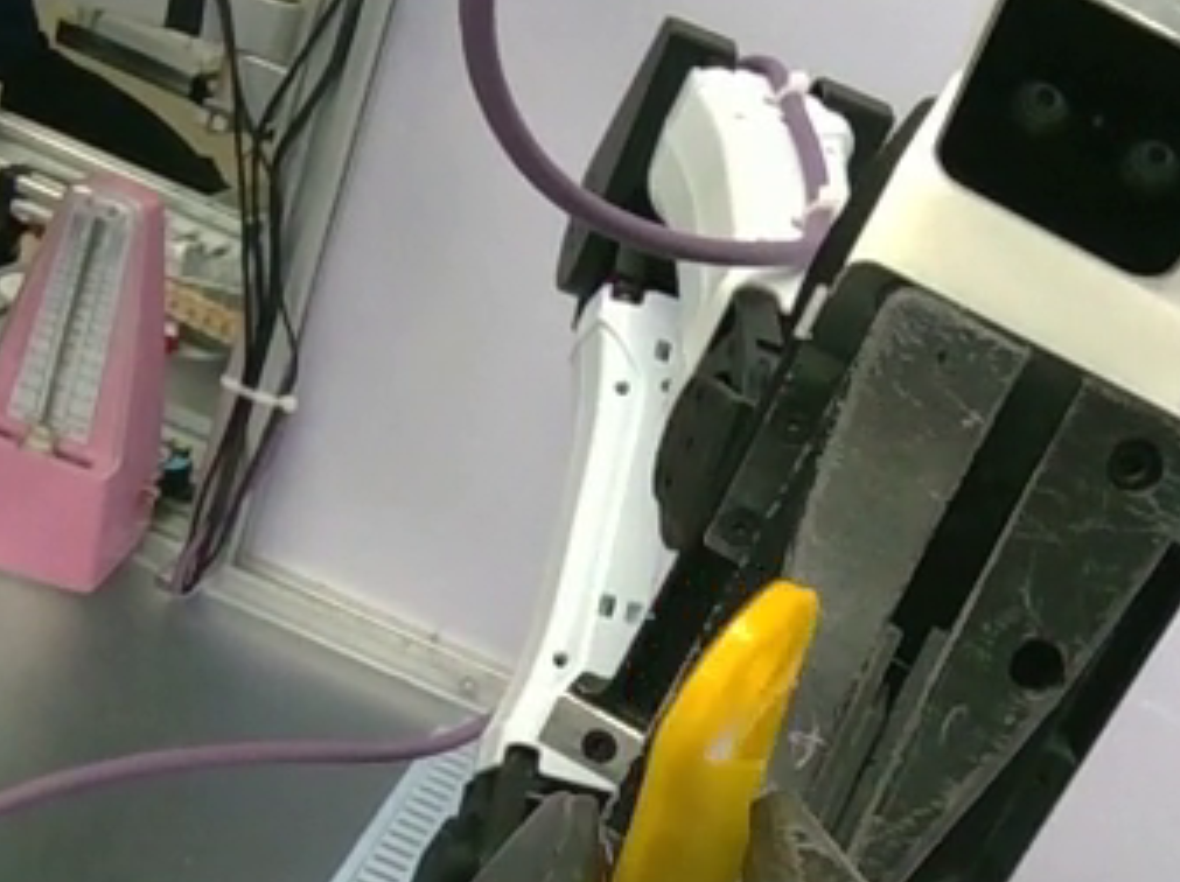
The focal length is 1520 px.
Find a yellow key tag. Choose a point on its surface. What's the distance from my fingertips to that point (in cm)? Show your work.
Where the fingertips would meet: at (668, 823), depth ≈ 14.9 cm
Yellow key tag: at (709, 750), depth ≈ 13.7 cm
Forward = object depth − fingertip depth = 13.7 − 14.9 = -1.2 cm
Right of the fingertips ≈ 0.4 cm
Down from the fingertips ≈ -0.8 cm
Straight-line distance = √(forward² + right² + down²) = √((-1.2)² + 0.4² + (-0.8)²) = 1.5 cm
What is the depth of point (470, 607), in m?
0.877
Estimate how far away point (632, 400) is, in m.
0.559
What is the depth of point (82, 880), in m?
0.623
